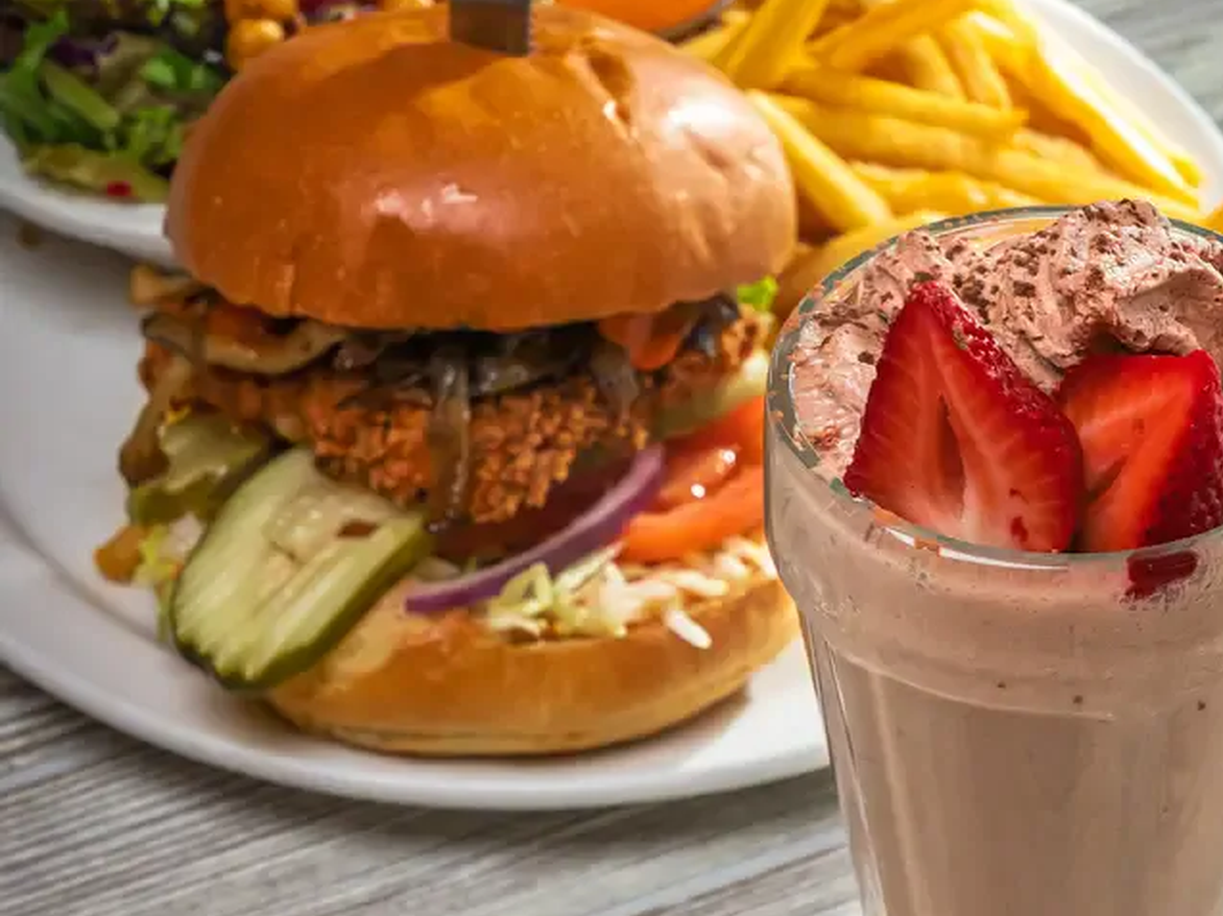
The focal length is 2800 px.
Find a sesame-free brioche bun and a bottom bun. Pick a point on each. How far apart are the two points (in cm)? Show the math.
Sesame-free brioche bun: at (477, 181), depth ≈ 52.5 cm
Bottom bun: at (528, 682), depth ≈ 52.8 cm
Gap in the image plane ≈ 9.5 cm
Depth gap = 52.8 − 52.5 = 0.3 cm
Straight-line distance = √(gap in the image plane² + depth gap²) = √(9.5² + 0.3²) = 9.5 cm
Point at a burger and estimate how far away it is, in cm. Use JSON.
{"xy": [467, 390], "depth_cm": 54.4}
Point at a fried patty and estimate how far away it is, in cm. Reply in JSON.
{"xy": [498, 427], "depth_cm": 54.2}
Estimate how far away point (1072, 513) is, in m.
0.361
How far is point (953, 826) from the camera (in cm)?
38.9
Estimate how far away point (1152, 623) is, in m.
0.363
